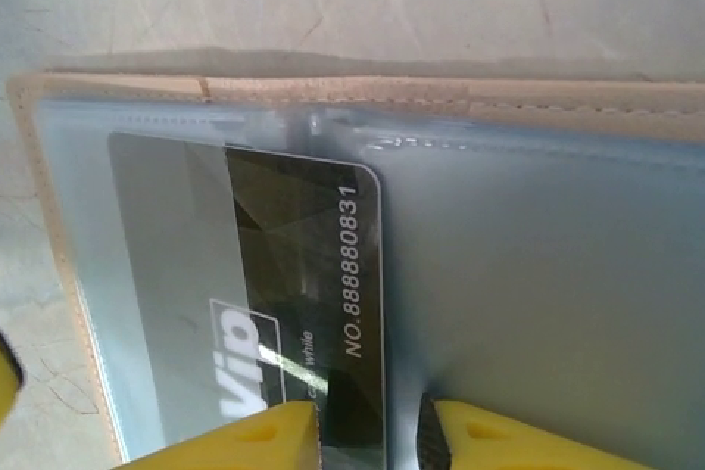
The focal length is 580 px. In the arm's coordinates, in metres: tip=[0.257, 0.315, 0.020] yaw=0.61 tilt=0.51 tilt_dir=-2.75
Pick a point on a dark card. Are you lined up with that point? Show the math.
Dark card: pixel (252, 255)
Spot straight below the gripper: (371, 431)
Error right in the picture ≈ -0.021 m
Error up in the picture ≈ 0.027 m
Picture right, in the arm's axes = (cos(yaw), sin(yaw)) = (cos(0.61), sin(0.61)) = (0.820, 0.573)
Picture up, in the arm's axes = (-sin(yaw), cos(yaw)) = (-0.573, 0.820)
Move = error right × picture right + error up × picture up = -0.021 × (0.820, 0.573) + 0.027 × (-0.573, 0.820) = (-0.033, 0.010) m
Target = tip + move = (0.257, 0.315) + (-0.033, 0.010) = (0.224, 0.325) m
Length of the move = √((-0.033)² + 0.010²) = 0.034 m
Lined up (within 0.02 m)? 0.034 ≥ 0.02, so no
